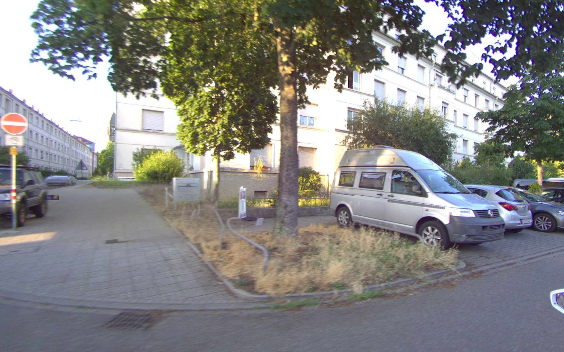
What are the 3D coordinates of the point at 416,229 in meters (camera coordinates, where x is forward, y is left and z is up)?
(5.88, -2.68, -1.01)

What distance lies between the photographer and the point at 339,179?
9476 millimetres

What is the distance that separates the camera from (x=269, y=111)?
1271cm

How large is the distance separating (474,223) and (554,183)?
12010mm

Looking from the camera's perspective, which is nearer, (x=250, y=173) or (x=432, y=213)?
(x=432, y=213)

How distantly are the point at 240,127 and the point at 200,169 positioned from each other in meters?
6.54

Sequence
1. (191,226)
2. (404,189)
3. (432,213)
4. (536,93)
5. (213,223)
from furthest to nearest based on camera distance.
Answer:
(536,93) → (191,226) → (213,223) → (404,189) → (432,213)

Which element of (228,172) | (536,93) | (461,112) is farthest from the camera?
(461,112)

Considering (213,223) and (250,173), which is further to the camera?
(250,173)

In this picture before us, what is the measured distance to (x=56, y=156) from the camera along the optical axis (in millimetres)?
70356

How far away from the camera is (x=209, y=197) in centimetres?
800

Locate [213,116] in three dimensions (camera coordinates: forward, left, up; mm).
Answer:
(12797, 3118, 2642)

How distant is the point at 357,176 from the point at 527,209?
5.26 meters

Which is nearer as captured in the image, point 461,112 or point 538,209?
point 538,209

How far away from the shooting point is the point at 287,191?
259 inches

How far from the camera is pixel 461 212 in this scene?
6343 mm

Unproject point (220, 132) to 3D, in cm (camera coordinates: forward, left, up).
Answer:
(1155, 254, 177)

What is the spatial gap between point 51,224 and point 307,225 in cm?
773

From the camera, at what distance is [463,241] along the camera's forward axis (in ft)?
23.8

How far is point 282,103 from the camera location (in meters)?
6.66

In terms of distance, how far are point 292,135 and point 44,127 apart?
7524cm

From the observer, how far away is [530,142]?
1255 cm

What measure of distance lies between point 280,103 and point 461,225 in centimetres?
468
